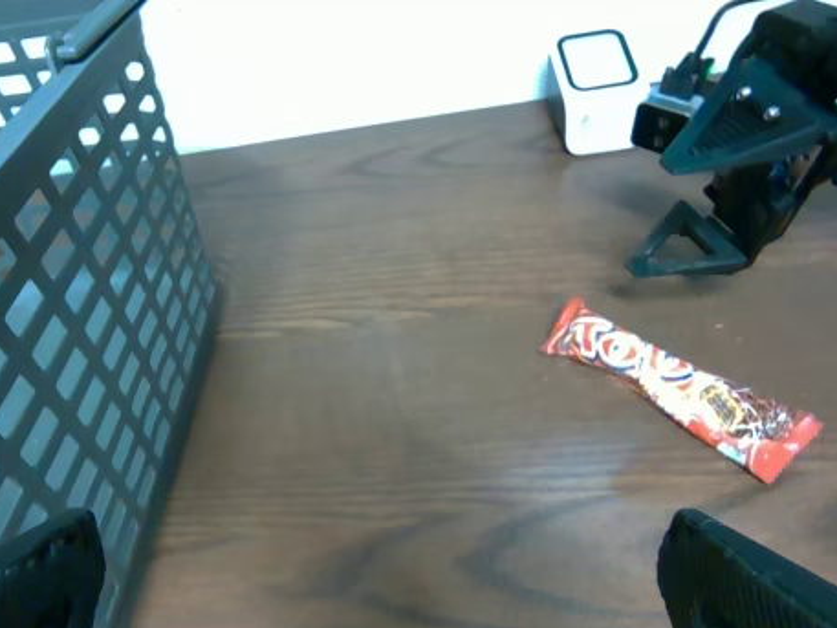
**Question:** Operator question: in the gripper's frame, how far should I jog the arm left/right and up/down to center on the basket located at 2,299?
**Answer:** left: 15.1 centimetres, down: 2.2 centimetres

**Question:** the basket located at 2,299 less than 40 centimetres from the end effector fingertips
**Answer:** yes

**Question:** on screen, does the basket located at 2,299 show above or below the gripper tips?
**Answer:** above

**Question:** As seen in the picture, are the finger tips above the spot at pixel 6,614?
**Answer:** yes

